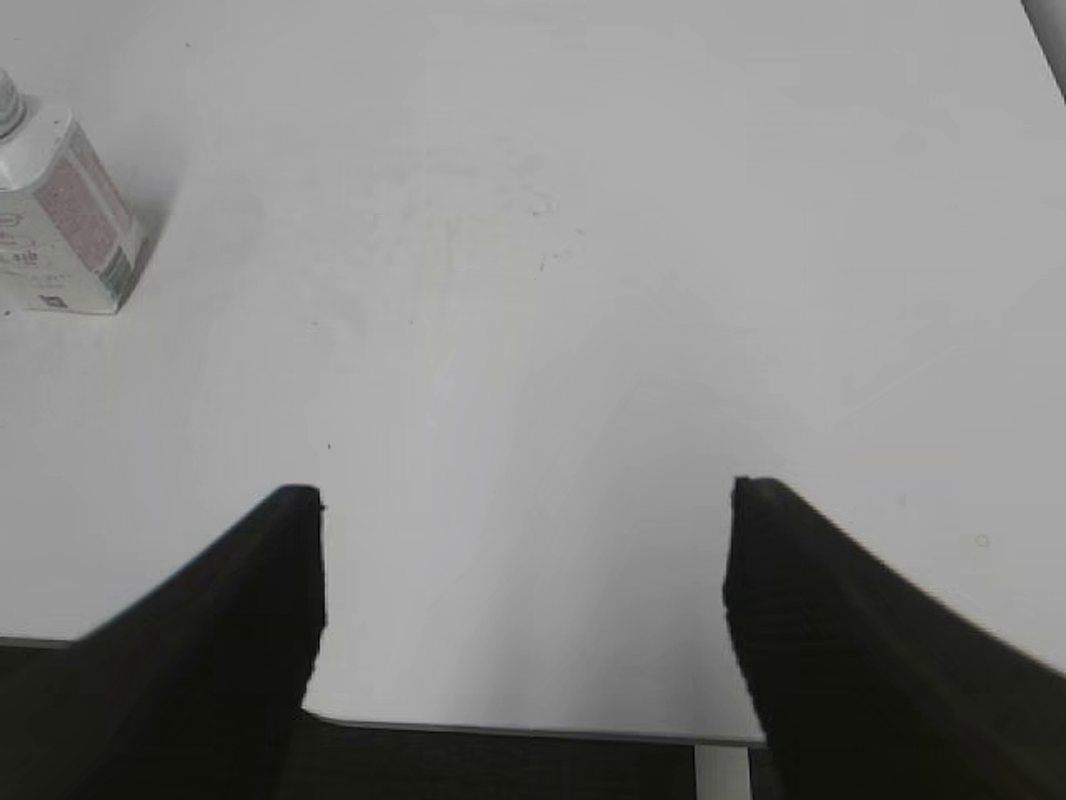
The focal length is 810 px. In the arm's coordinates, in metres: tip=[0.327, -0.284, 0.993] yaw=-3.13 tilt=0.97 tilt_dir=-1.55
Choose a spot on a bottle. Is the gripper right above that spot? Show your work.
Bottle: at (59, 219)
Going straight down, the gripper lands at: (531, 745)
Gap right in the picture: about -0.205 m
Gap up in the picture: about 0.208 m
Picture right, in the arm's axes = (cos(yaw), sin(yaw)) = (cos(-3.13), sin(-3.13)) = (-1.000, -0.012)
Picture up, in the arm's axes = (-sin(yaw), cos(yaw)) = (0.012, -1.000)
Move = gap right * picture right + gap up * picture up = -0.205 * (-1.000, -0.012) + 0.208 * (0.012, -1.000) = (0.207, -0.206) m
New position = tip + move = (0.327, -0.284) + (0.207, -0.206) = (0.534, -0.490) m
Length of the move = sqrt(0.207^2 + (-0.206)^2) = 0.292 m
Lined up (within 0.02 m)? 0.292 >= 0.02, so no
